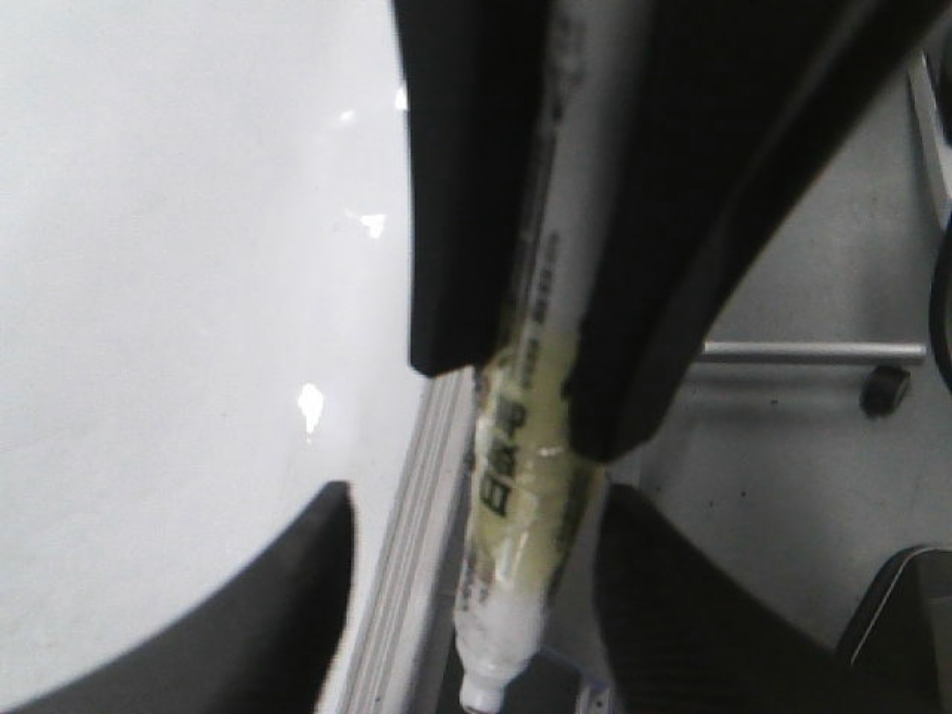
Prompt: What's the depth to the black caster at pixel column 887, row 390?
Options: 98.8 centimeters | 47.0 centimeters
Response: 98.8 centimeters

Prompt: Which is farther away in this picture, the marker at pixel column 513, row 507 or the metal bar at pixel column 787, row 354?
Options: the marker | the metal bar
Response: the metal bar

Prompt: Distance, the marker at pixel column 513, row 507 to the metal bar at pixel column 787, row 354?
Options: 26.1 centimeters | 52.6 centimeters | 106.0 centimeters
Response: 106.0 centimeters

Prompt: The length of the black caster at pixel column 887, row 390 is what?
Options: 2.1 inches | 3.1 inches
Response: 3.1 inches

